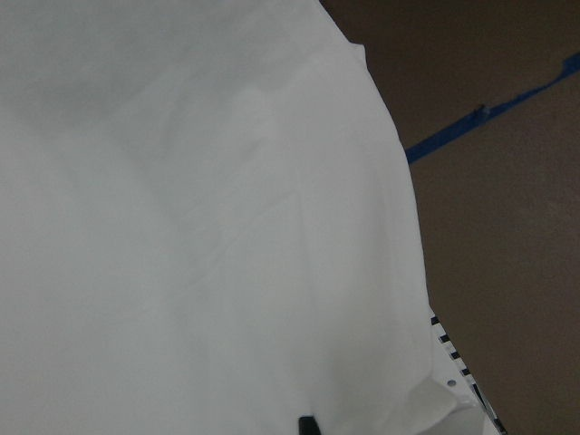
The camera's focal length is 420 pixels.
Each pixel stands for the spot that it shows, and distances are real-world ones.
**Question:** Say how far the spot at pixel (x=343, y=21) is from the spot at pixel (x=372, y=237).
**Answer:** 13.6 centimeters

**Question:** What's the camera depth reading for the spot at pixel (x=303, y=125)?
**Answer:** 26.7 centimeters

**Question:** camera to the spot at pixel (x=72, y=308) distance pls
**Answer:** 27.4 centimeters

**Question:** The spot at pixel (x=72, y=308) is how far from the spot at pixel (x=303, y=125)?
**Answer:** 19.2 centimeters

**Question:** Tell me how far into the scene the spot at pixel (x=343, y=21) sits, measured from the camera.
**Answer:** 24.3 centimeters

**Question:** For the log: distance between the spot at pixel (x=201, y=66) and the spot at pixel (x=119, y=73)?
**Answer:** 5.3 centimeters

